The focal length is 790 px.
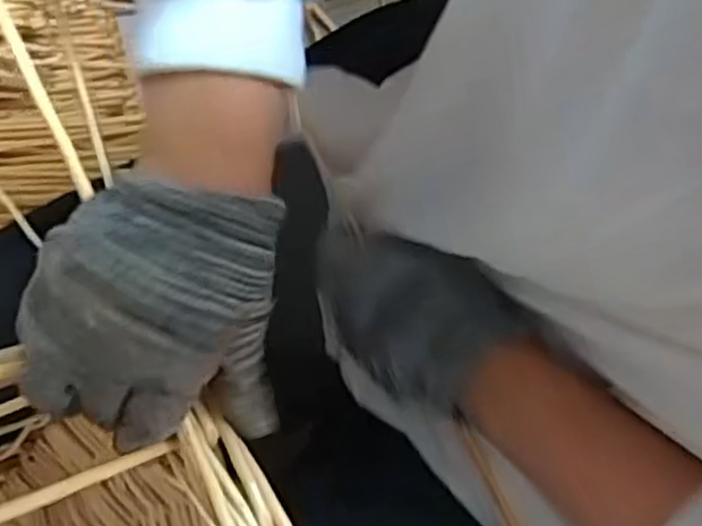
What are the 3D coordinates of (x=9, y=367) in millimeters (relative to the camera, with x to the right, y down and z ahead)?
(-131, 40, 311)

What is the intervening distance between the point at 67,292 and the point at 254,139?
9.1cm

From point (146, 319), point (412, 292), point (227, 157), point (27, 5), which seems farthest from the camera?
point (27, 5)

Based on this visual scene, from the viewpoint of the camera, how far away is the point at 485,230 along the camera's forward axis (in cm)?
32.6

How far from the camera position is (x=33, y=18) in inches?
34.87

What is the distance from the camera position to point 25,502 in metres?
0.281

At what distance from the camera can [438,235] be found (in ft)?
1.203

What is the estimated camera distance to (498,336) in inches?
14.73

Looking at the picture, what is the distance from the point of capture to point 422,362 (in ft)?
1.240

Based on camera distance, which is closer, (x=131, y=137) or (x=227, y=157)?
(x=227, y=157)

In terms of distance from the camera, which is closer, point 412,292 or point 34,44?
point 412,292

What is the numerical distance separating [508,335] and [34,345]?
8.15 inches

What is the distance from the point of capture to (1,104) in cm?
92.4

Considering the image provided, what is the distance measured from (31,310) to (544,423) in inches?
8.71

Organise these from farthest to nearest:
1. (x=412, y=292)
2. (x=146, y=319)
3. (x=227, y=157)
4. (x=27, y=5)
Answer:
(x=27, y=5), (x=412, y=292), (x=227, y=157), (x=146, y=319)

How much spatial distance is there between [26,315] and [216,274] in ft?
0.248

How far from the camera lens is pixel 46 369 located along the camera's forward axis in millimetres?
299

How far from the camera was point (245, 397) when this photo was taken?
13.07 inches

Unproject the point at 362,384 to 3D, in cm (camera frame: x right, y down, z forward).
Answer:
(0.7, 7.0, 45.1)

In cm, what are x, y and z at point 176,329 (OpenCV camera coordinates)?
(-6.2, 2.4, 28.3)

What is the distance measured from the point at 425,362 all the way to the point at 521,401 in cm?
4.9

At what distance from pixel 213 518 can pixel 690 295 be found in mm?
209

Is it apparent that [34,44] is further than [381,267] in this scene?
Yes
